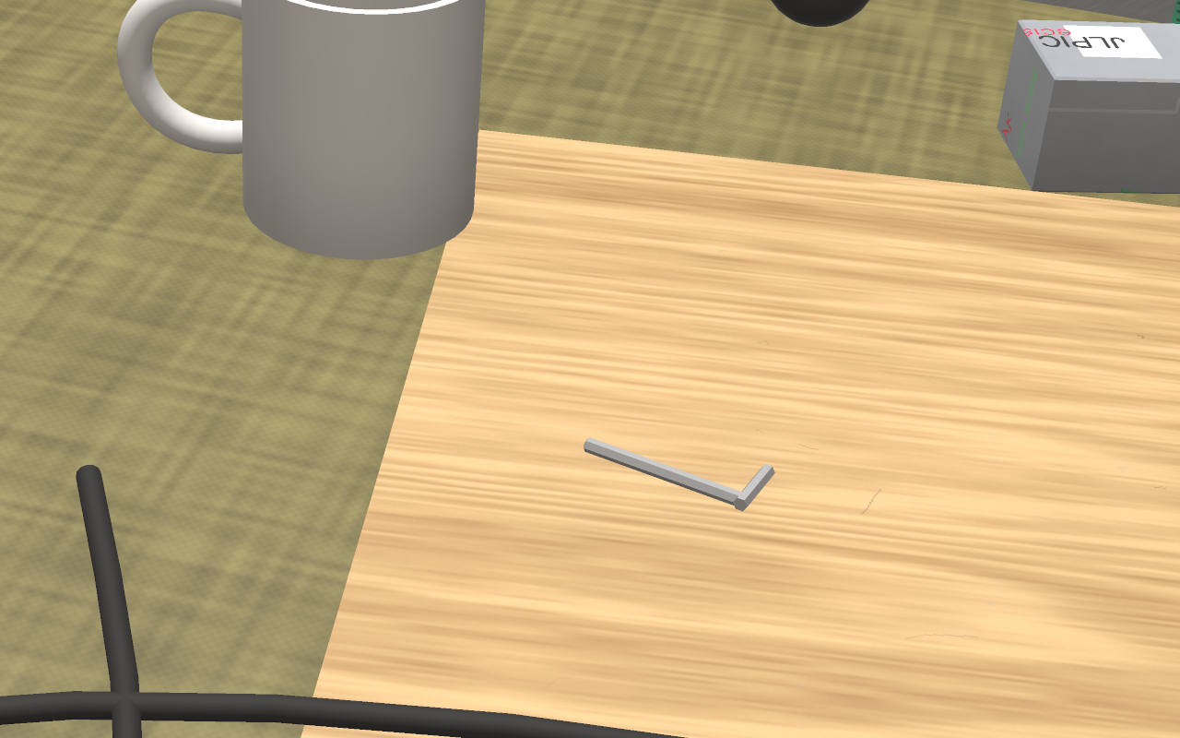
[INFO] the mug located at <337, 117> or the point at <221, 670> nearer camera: The point at <221, 670>.
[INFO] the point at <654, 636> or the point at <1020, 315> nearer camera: The point at <654, 636>.
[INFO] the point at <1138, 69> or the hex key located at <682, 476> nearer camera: The hex key located at <682, 476>.
